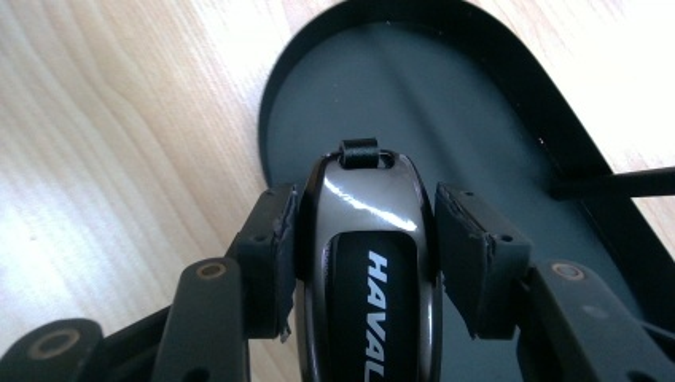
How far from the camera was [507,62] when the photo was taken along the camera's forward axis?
196mm

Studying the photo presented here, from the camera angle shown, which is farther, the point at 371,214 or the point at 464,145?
the point at 464,145

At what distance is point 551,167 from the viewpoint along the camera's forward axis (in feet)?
0.676

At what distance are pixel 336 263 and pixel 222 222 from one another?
0.117 m

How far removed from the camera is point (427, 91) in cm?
20.3

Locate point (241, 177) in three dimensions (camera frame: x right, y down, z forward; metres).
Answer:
(-0.052, -0.007, 0.187)

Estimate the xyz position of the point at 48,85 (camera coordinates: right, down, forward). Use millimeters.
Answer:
(-152, -56, 181)

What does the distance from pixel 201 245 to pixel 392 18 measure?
0.168m

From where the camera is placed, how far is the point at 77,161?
179 mm

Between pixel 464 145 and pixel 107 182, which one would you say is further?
pixel 464 145

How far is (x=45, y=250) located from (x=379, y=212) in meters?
0.184

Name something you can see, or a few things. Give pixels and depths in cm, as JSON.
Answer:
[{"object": "black oval tray", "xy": [478, 102], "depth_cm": 20.6}, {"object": "glossy dark key fob", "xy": [370, 239], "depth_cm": 8.3}]

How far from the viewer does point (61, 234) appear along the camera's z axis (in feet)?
0.573

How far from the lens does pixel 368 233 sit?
0.272 ft

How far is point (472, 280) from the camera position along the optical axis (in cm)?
7.2

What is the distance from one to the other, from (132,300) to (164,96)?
0.108 m

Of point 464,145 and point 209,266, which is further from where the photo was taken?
point 464,145

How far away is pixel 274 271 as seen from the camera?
6.8cm
